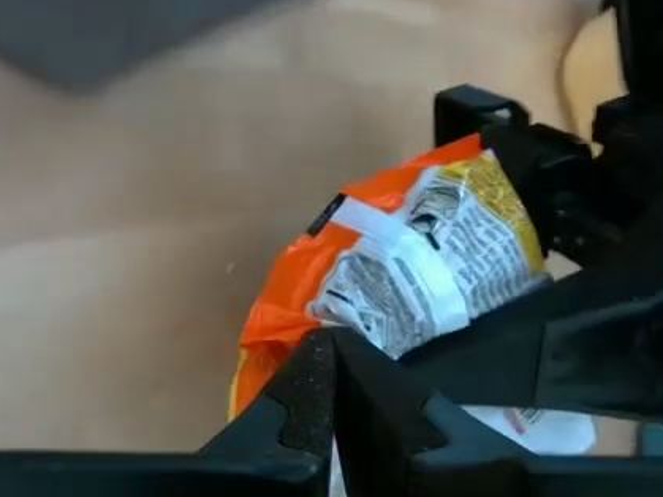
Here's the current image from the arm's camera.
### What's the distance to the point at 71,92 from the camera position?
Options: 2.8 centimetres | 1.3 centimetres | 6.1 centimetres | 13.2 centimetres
13.2 centimetres

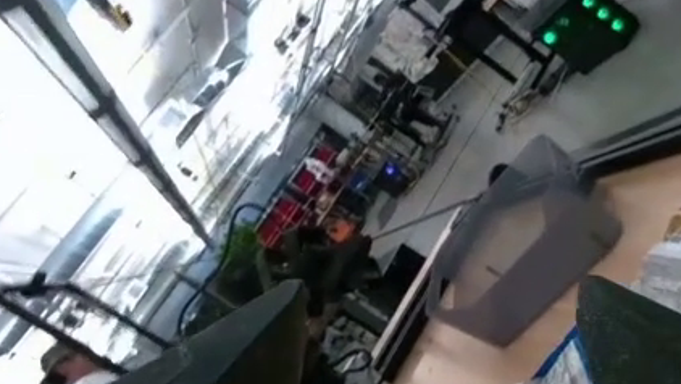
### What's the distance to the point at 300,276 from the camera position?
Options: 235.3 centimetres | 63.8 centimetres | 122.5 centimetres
63.8 centimetres

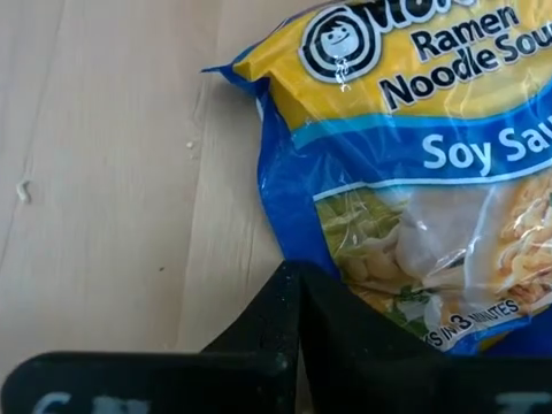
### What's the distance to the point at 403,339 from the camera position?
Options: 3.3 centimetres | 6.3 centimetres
6.3 centimetres

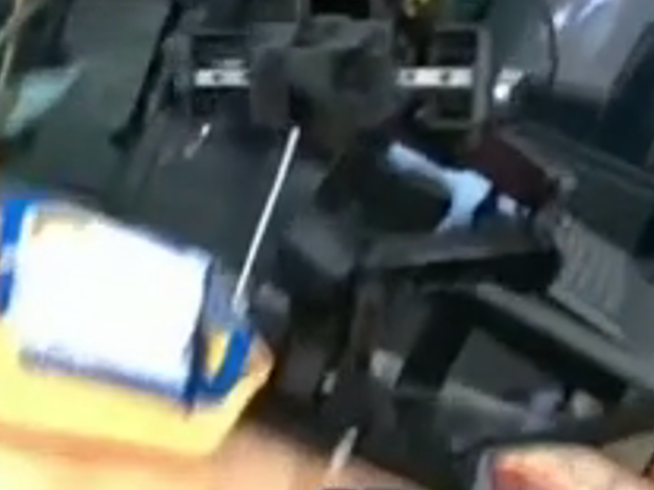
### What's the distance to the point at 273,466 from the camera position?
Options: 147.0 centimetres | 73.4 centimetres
73.4 centimetres

